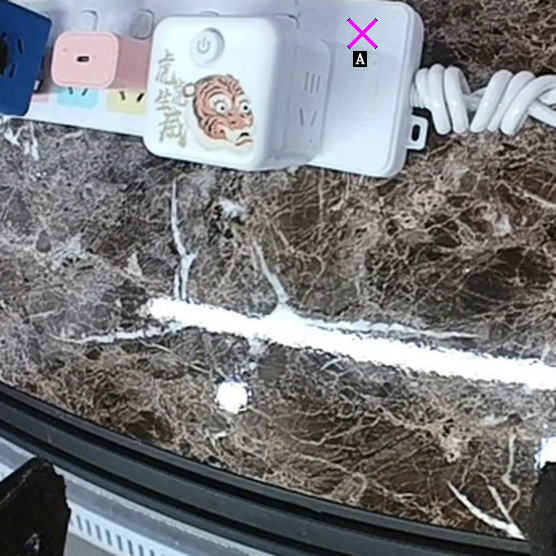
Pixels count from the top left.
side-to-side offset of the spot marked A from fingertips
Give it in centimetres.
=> 3 centimetres to the right
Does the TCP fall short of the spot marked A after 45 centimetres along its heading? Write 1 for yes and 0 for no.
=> 0
